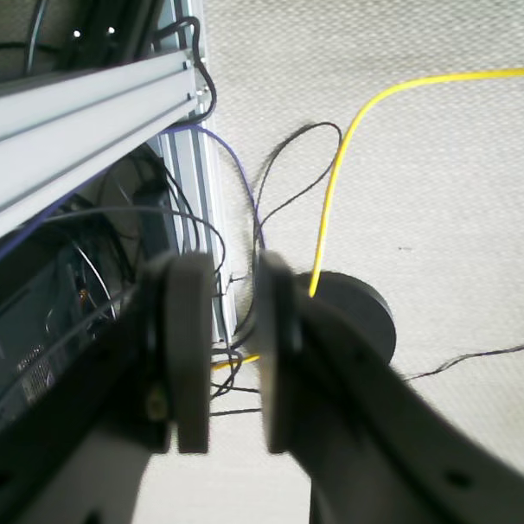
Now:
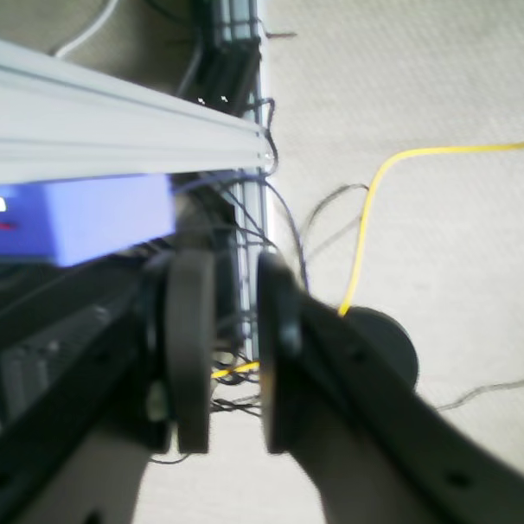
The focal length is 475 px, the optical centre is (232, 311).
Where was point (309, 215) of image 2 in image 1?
[264, 163]
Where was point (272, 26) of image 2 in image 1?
out of view
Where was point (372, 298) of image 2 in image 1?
[343, 261]
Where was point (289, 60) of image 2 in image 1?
out of view
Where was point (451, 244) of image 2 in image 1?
[443, 196]
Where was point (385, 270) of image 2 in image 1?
[360, 227]
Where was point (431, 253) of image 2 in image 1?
[417, 208]
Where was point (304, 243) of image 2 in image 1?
[259, 198]
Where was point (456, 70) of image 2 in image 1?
out of view
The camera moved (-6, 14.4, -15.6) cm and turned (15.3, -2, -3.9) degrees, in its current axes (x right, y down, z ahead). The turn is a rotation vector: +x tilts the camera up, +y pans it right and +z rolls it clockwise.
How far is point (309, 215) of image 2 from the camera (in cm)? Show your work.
Same point in image 1: (264, 163)
Lens distortion: small
Corrected for the turn = (264, 163) rotated by (-15.3, 2, 3.9) degrees = (284, 297)
Disparity in y = 297 - 215 = 82 px
Pixels from centre = 297 - 311 = -14 px
Depth = (focal length * move down - pixels from centre * move ahead) / disparity = (475 * 14.4 - (-14) * (-15.6)) / 82 = (6840 - 218.4) / 82 = 6621.6 / 82 = 80.8 cm
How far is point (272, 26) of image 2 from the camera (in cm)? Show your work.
Same point in image 1: out of view, so can't triangulate
Estimated depth ≈ 73.4 cm
